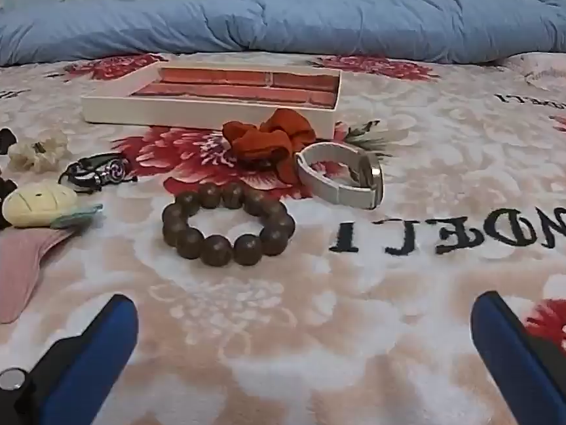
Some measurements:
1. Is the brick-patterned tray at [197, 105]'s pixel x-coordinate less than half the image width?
yes
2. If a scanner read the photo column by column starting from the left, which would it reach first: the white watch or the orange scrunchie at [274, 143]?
the orange scrunchie
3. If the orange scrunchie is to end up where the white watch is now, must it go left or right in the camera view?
right
